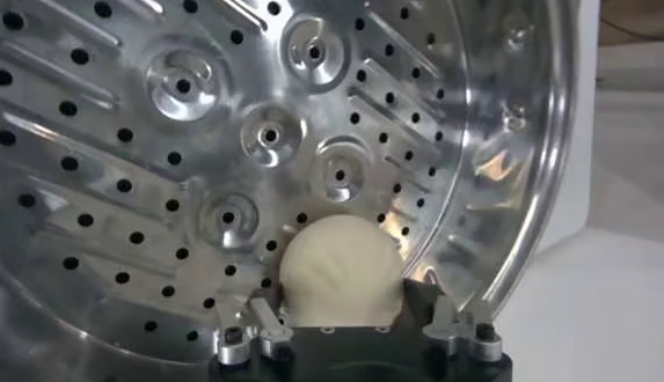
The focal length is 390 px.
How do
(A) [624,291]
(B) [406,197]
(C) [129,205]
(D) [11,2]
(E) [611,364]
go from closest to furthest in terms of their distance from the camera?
1. (D) [11,2]
2. (C) [129,205]
3. (B) [406,197]
4. (E) [611,364]
5. (A) [624,291]

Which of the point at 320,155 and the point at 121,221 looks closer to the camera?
the point at 121,221

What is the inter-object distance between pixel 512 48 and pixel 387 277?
0.494 ft

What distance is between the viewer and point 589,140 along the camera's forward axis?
1.833 ft

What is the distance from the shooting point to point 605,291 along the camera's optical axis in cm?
50.1

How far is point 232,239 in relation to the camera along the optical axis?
220mm

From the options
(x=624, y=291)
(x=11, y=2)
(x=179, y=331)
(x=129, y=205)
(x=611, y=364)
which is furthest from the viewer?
(x=624, y=291)

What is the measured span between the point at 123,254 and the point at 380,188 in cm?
15.4

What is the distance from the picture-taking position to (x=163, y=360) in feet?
0.712

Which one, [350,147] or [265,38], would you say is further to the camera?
[350,147]

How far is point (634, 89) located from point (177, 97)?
147.0 cm

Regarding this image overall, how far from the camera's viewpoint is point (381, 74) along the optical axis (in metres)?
0.231

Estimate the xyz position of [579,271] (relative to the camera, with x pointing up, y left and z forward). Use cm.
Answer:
(-11.5, -35.3, 54.2)

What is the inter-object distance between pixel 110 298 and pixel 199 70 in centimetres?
12.6

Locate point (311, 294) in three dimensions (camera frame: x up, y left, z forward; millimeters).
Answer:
(-63, 13, 233)

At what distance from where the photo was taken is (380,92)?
233mm

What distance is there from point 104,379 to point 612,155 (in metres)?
1.005

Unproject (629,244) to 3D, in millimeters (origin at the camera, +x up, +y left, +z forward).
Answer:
(-81, -450, 576)

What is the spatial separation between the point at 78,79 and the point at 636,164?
97.2 cm

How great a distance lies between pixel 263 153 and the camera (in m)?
0.214

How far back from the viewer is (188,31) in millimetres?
183

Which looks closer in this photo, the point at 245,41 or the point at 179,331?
the point at 245,41

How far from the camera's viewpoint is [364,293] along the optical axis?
232 millimetres
